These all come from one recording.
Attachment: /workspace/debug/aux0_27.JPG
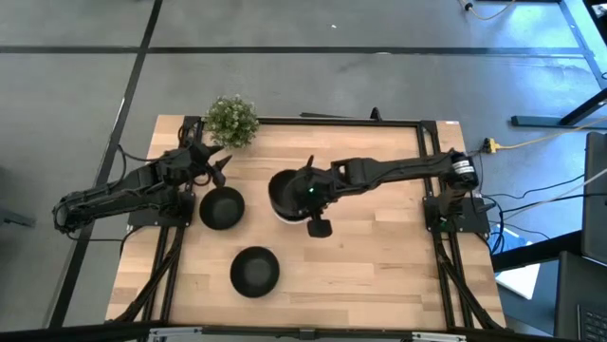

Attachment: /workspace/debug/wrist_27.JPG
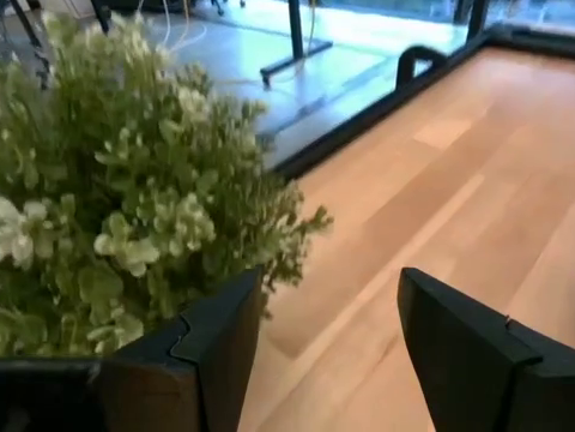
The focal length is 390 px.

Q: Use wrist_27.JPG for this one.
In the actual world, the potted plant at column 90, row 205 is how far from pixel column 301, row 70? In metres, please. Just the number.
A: 3.008
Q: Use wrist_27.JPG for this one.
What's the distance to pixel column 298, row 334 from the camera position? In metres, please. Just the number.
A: 0.297
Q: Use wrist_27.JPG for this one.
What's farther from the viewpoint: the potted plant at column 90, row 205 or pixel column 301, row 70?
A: pixel column 301, row 70
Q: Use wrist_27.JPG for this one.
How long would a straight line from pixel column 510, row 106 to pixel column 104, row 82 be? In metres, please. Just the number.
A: 0.548
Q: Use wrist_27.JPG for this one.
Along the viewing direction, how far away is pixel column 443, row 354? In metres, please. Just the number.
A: 0.078
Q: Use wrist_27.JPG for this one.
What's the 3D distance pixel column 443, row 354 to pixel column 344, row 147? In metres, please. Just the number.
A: 0.431
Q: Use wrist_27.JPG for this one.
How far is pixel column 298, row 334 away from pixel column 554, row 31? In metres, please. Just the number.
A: 0.744
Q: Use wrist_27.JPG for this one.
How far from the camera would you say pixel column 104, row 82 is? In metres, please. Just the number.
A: 0.156
